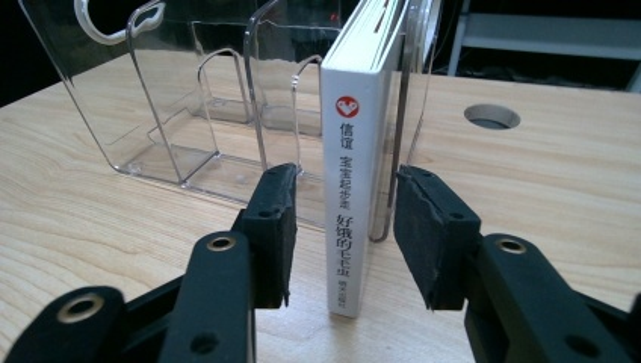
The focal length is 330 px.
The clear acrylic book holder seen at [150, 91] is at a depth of 205 mm.
